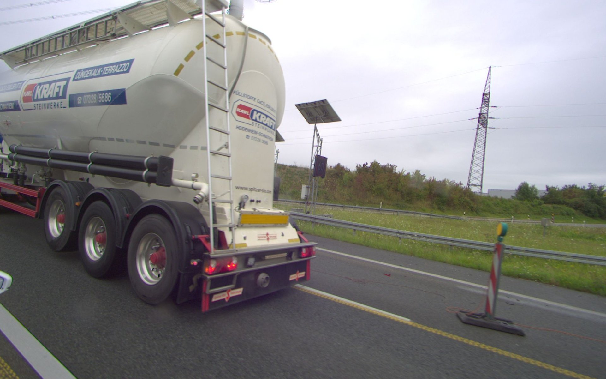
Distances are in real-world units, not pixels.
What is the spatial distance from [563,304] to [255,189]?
701 cm

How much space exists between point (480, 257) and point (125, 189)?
10836 mm

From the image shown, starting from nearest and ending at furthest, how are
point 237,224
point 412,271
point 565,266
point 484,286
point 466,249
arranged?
point 237,224
point 484,286
point 412,271
point 565,266
point 466,249

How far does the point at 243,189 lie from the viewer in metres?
3.86

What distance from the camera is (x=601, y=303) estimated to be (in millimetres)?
7039

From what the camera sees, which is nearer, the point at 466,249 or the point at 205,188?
the point at 205,188

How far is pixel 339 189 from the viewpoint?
45598mm

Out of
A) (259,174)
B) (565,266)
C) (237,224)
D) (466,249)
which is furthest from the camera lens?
(466,249)

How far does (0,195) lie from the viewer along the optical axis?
7590 mm

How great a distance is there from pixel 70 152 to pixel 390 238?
10.6 metres

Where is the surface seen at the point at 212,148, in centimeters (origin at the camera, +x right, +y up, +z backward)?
(-117, 61, -399)

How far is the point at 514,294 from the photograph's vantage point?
22.5ft

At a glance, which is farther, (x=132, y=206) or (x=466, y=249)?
(x=466, y=249)

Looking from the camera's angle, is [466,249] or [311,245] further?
[466,249]

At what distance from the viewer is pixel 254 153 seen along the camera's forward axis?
11.4ft

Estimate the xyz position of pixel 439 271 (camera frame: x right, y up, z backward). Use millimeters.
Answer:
(3685, -1913, -8474)

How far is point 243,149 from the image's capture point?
3.67 meters

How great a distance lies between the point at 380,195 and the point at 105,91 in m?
44.9

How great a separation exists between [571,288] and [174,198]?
10.5m

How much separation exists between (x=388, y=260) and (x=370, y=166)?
43.7m

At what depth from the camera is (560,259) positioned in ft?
38.5

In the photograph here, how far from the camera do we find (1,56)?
6936 mm

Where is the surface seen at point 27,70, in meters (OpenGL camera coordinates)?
(-5.55, 2.46, -6.25)
